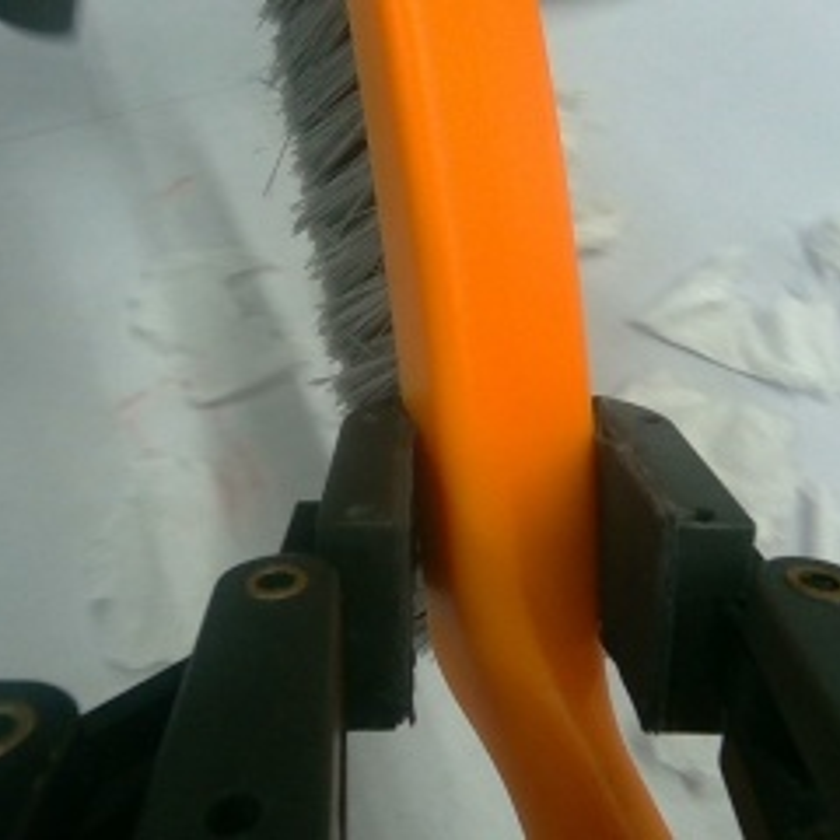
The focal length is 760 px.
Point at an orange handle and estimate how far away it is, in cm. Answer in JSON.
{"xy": [498, 330], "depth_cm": 8.9}
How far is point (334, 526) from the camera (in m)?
0.074
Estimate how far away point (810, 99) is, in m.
0.286
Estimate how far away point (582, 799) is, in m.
0.091
